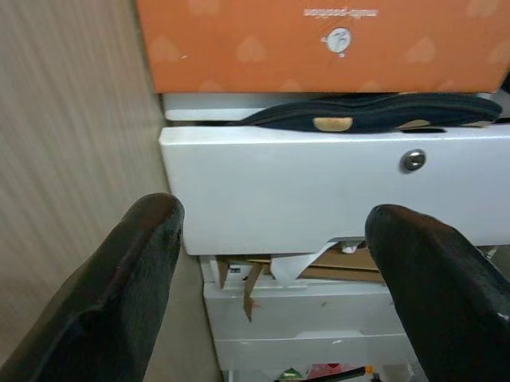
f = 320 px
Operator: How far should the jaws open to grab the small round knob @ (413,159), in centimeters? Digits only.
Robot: 2.2
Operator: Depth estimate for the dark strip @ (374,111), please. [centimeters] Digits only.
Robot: 25.7
